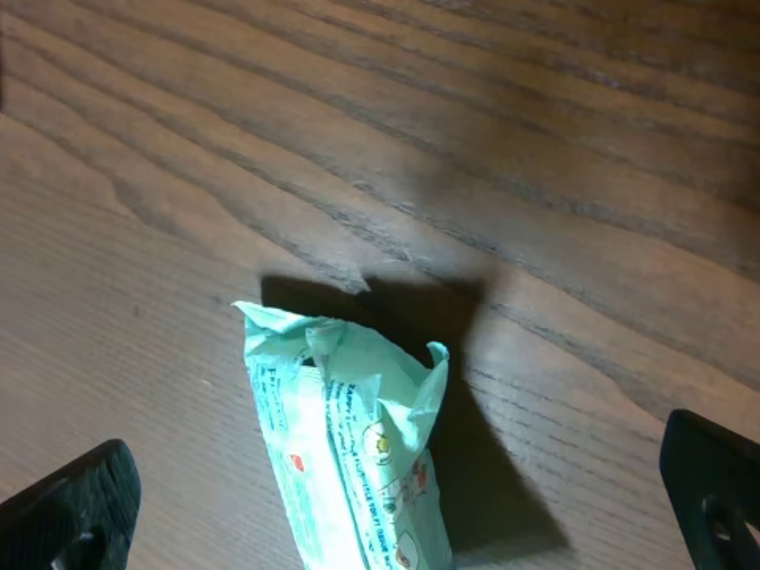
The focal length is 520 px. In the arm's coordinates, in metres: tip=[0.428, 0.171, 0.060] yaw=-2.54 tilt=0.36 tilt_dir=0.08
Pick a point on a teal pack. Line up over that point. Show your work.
Teal pack: pixel (347, 395)
Spot straight below the gripper: (447, 352)
Error right in the picture ≈ -0.021 m
Error up in the picture ≈ -0.005 m
Picture right, in the arm's axes = (cos(yaw), sin(yaw)) = (cos(-2.54), sin(-2.54)) = (-0.824, -0.566)
Picture up, in the arm's axes = (-sin(yaw), cos(yaw)) = (0.566, -0.824)
Move = error right · picture right + error up · picture up = -0.021 · (-0.824, -0.566) + (-0.005) · (0.566, -0.824) = (0.014, 0.016) m
Goal = tip + move = (0.428, 0.171) + (0.014, 0.016) = (0.442, 0.187) m
Length of the move = √(0.014² + 0.016²) = 0.021 m
Lined up before the move (within 0.02 m)? 0.021 ≥ 0.02, so no
